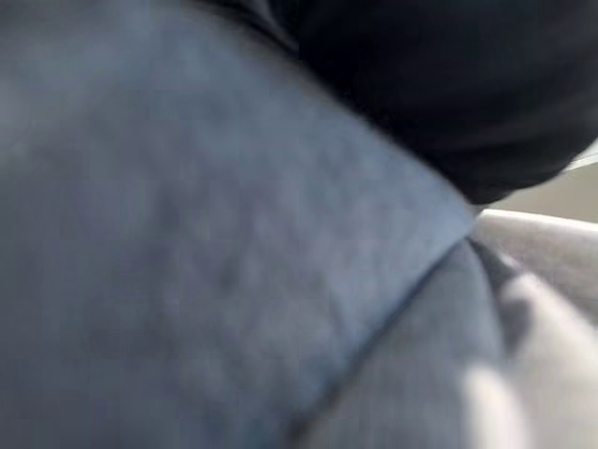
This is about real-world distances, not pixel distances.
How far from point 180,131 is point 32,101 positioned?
2.9 centimetres

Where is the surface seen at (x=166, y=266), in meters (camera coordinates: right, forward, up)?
(-0.025, 0.053, -0.004)

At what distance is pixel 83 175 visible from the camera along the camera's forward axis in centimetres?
5.2

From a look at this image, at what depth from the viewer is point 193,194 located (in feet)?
0.183

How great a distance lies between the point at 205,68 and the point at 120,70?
0.014 m

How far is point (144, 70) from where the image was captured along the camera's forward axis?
0.164 ft

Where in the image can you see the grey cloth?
(215, 253)

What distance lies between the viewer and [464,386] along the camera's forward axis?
0.050 metres

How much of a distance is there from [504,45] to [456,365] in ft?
0.168

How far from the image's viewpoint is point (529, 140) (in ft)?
0.187

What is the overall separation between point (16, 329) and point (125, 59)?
0.154 ft

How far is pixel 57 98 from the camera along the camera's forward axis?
0.054 metres

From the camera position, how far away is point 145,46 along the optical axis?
0.049 meters

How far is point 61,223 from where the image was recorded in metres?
0.050

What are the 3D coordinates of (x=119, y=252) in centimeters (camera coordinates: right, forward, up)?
(-3.2, 5.1, -0.2)
